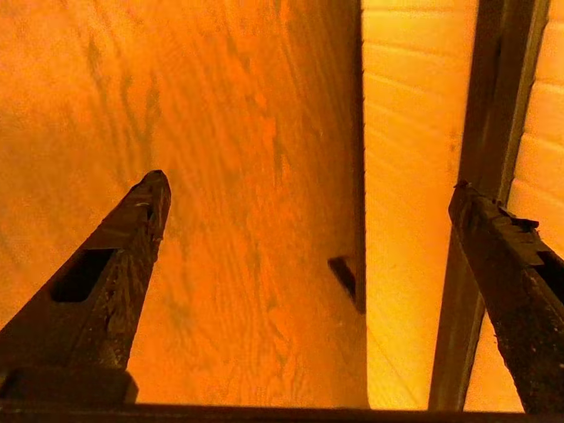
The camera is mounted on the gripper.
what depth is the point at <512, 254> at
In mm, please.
91 mm
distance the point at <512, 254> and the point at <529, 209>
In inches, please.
3.6 in
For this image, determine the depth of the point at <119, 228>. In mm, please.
91 mm
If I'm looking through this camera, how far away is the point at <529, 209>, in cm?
16.5 cm
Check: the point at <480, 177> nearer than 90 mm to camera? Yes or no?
no
